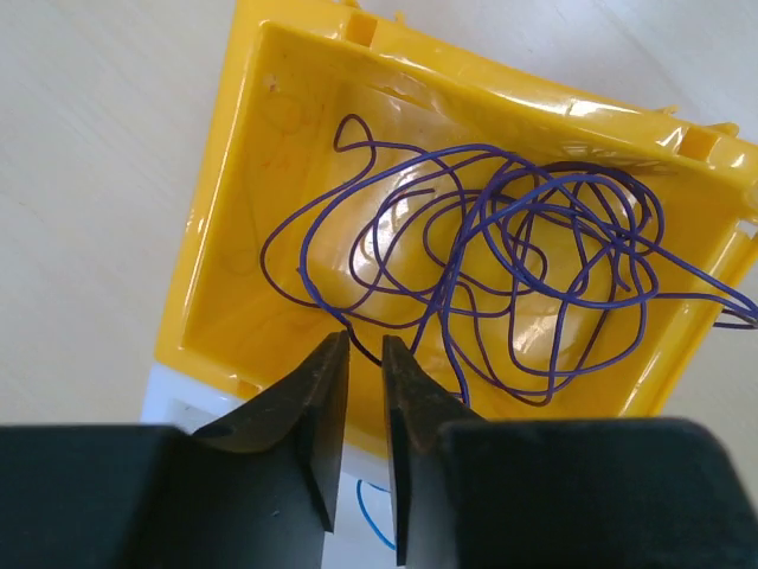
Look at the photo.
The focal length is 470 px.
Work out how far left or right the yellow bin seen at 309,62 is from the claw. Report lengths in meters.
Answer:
0.018 m left
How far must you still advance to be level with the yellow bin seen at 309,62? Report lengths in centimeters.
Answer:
~7.6 cm
